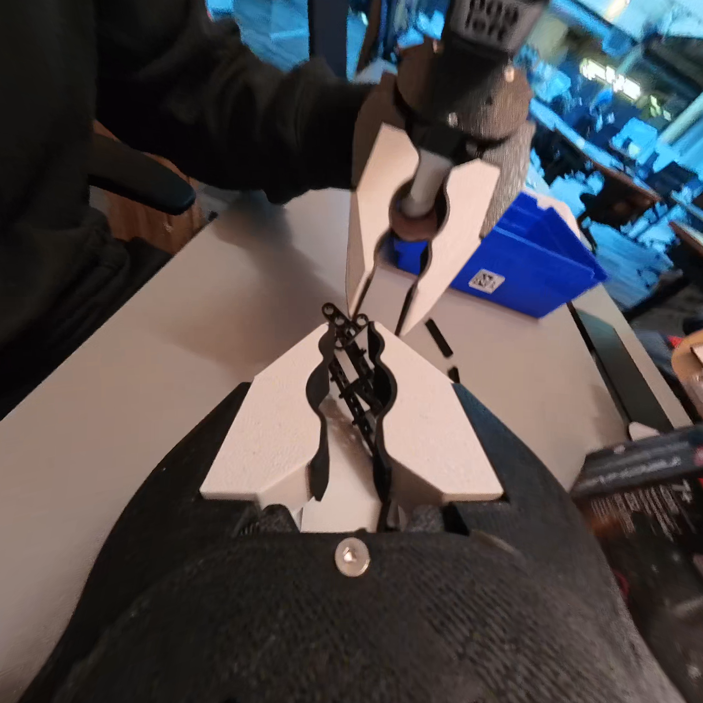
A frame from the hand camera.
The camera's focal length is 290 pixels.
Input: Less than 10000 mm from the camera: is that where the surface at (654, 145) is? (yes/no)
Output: yes
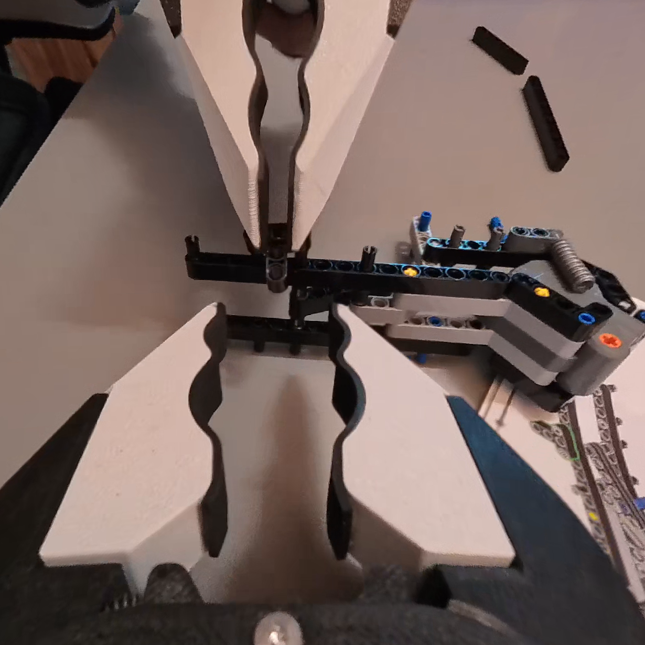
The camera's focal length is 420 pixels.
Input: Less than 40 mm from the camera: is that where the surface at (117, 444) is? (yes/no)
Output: no
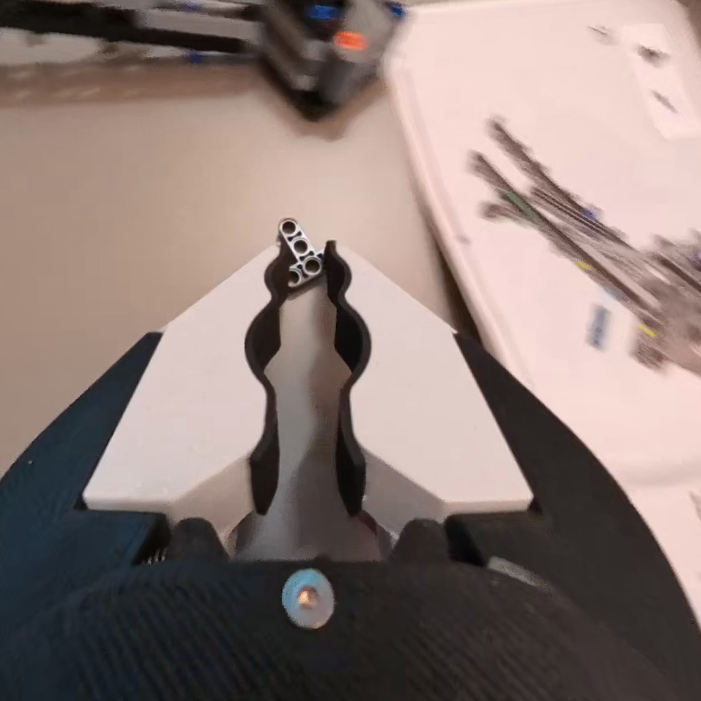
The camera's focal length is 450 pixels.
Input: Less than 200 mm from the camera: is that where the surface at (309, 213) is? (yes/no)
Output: yes
